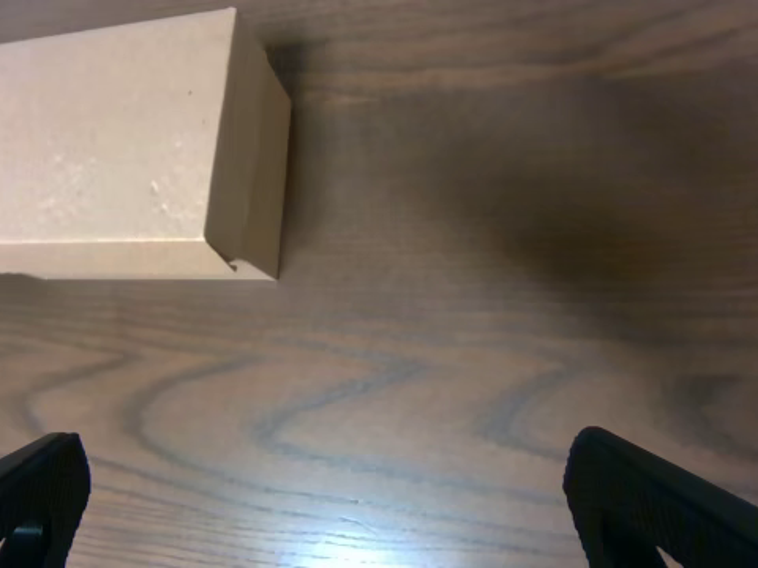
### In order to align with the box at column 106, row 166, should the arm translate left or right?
Left.

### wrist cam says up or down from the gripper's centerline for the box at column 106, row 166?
Up.

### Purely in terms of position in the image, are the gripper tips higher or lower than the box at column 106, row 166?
Lower.

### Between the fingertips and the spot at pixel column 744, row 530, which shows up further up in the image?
The fingertips.

